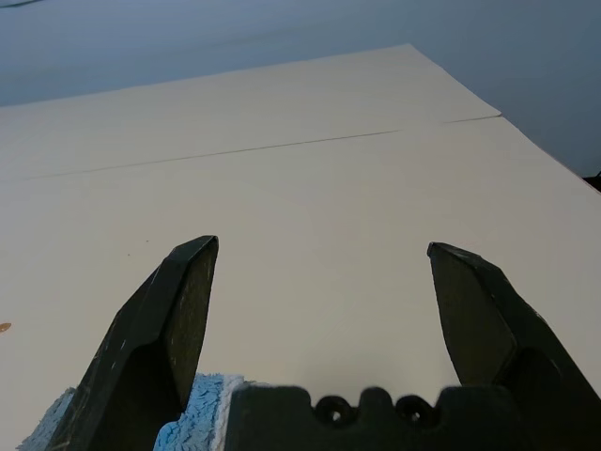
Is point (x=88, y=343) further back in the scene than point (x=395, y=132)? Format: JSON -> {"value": false}
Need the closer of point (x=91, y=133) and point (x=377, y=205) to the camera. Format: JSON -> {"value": "point (x=377, y=205)"}
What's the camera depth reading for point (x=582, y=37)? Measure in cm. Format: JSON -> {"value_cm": 73.4}
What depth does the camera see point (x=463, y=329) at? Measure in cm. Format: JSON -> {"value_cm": 10.1}
